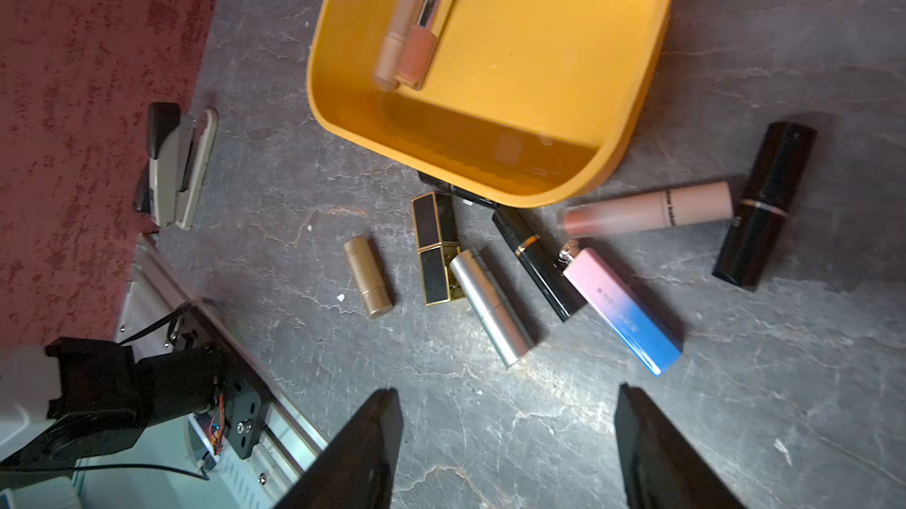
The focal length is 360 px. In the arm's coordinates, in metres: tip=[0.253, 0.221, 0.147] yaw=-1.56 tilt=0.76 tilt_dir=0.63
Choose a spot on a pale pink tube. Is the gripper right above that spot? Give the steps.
Pale pink tube: at (686, 205)
Going straight down, the gripper lands at: (610, 333)
Error right in the picture ≈ 0.041 m
Error up in the picture ≈ 0.065 m
Picture right, in the arm's axes = (cos(yaw), sin(yaw)) = (cos(-1.56), sin(-1.56)) = (0.011, -1.000)
Picture up, in the arm's axes = (-sin(yaw), cos(yaw)) = (1.000, 0.011)
Move = error right · picture right + error up · picture up = 0.041 · (0.011, -1.000) + 0.065 · (1.000, 0.011) = (0.065, -0.040) m
New position = tip + move = (0.253, 0.221) + (0.065, -0.040) = (0.318, 0.181) m
Distance to move = √(0.065² + (-0.040)²) = 0.076 m
Lined up (within 0.02 m)? 0.076 ≥ 0.02, so no
